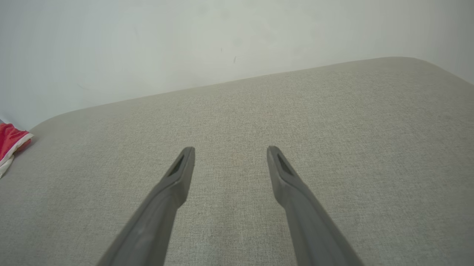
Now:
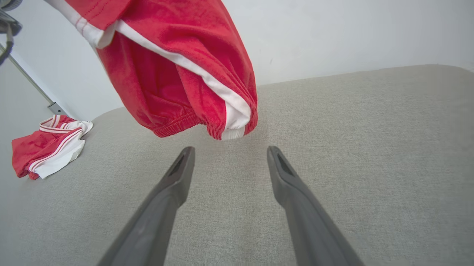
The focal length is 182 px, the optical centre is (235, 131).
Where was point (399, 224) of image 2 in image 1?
[383, 237]
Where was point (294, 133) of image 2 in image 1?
[259, 134]
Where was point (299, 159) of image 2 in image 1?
[265, 164]
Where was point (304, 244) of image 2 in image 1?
on the gripper
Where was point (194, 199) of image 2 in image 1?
hidden
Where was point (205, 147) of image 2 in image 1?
[155, 156]
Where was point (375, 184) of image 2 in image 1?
[352, 189]
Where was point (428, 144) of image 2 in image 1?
[403, 138]
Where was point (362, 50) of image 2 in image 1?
[326, 45]
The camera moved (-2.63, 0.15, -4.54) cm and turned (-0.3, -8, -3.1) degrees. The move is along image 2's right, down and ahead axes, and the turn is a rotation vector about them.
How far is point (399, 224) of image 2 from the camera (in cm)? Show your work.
Same point in image 1: (383, 237)
Lens distortion: too large to triangulate
Depth ≈ 17.3 cm
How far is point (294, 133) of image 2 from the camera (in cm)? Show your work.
Same point in image 1: (259, 134)
Lens distortion: small
With the camera's turn undone = (259, 134) rotated by (0.3, 8, 3.1) degrees = (285, 135)
Shift in x = 285 − 294 = -9 px, too small to triangulate
Depth ≈ 28.8 cm
